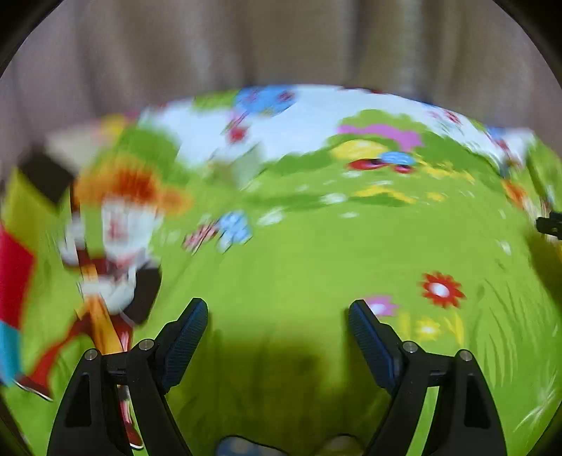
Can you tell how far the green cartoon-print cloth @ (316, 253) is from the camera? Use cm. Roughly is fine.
It's 16 centimeters away.
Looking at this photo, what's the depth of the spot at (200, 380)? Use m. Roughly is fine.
Looks like 0.10 meters.
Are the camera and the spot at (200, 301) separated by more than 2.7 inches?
yes
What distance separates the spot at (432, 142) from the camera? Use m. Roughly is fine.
The depth is 0.27 meters.
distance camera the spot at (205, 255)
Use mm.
Its depth is about 164 millimeters.
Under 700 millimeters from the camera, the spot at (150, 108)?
yes
